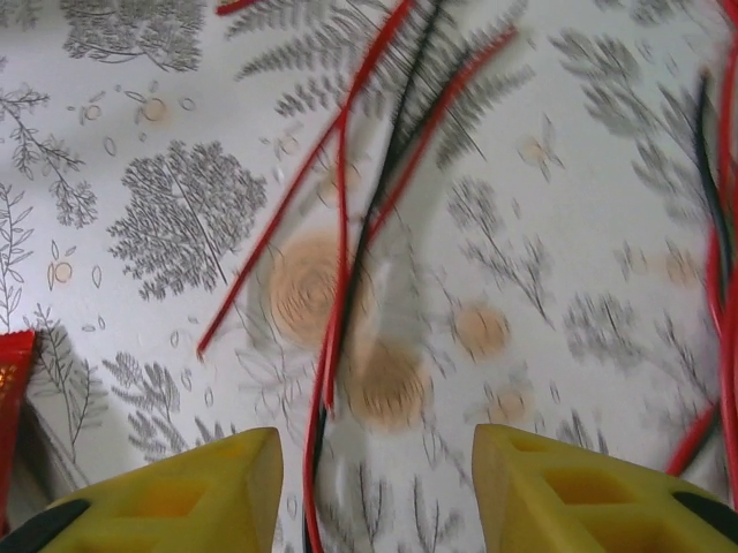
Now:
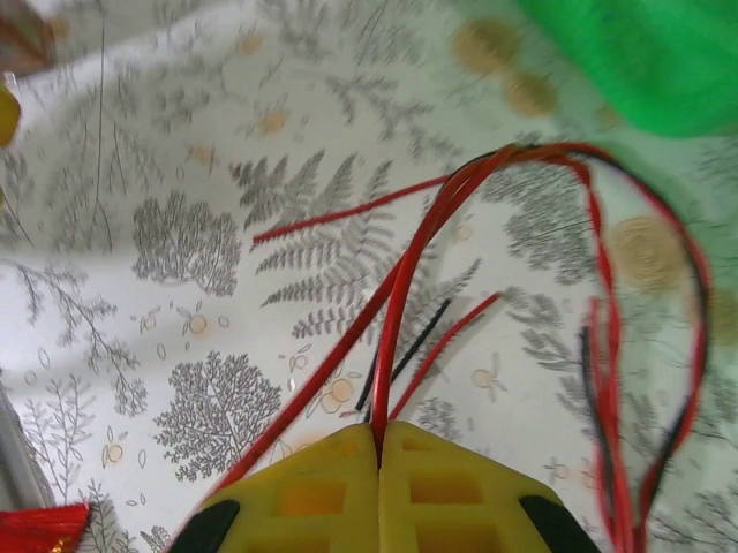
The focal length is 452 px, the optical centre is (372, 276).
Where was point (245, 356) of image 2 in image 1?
[217, 145]
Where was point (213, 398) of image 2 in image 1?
[181, 198]
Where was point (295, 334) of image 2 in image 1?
[281, 112]
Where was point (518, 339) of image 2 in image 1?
[577, 96]
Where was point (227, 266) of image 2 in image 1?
[188, 34]
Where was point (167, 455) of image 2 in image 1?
[128, 270]
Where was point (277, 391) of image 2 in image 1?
[262, 184]
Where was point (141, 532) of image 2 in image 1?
[103, 361]
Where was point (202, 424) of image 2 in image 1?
[168, 231]
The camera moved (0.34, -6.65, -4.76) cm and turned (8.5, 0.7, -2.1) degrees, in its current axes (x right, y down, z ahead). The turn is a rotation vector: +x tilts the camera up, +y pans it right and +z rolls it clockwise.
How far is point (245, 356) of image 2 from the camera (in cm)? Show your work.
Match in image 1: (217, 145)
Lens distortion: small
Corrected for the turn = (217, 145) rotated by (-8.5, -0.7, 2.1) degrees = (219, 209)
Disparity in y = 209 − 356 = -147 px
Pixels from centre = 209 − 276 = -67 px
Depth = (focal length × move down − pixels from centre × move ahead) / disparity = (452 × (-6.65) − (-67) × (-4.76)) / (-147) = (-3005.8 − 318.92) / (-147) = -3324.72 / (-147) = 22.6 cm
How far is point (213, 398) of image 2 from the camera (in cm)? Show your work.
Match in image 1: (181, 198)
Lens distortion: small
Corrected for the turn = (181, 198) rotated by (-8.5, -0.7, 2.1) degrees = (179, 259)
Disparity in y = 259 − 398 = -139 px
Pixels from centre = 259 − 276 = -17 px
Depth = (focal length × move down − pixels from centre × move ahead) / disparity = (452 × (-6.65) − (-17) × (-4.76)) / (-139) = (-3005.8 − 80.92) / (-139) = -3086.72 / (-139) = 22.2 cm
